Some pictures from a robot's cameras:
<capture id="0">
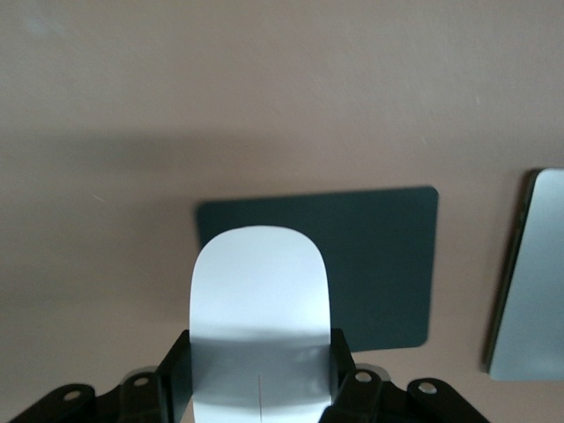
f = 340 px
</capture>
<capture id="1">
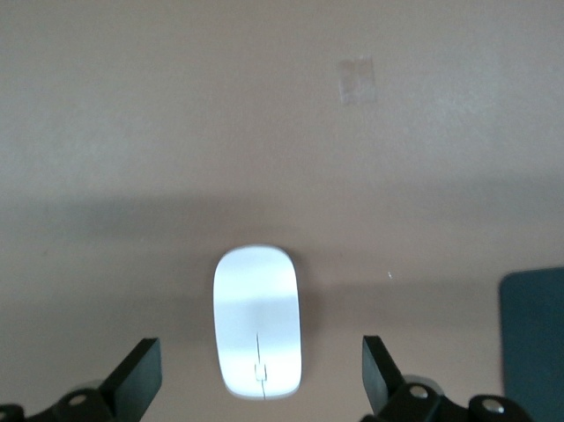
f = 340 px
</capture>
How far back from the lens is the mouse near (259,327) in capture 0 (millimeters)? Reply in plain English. Along the camera's viewing axis, the mouse near (259,327) in capture 0 is 139 mm out.
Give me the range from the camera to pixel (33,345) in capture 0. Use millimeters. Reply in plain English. From where the picture was taken, pixel (33,345) in capture 0 is about 320 mm away.
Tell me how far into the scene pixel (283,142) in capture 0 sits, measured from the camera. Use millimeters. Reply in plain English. Measured from the camera, pixel (283,142) in capture 0 is 268 mm away.
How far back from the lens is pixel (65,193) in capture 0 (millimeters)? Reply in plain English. Pixel (65,193) in capture 0 is at a depth of 276 mm.
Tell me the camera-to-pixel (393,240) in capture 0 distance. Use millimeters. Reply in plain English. In camera coordinates, pixel (393,240) in capture 0 has a depth of 297 mm.
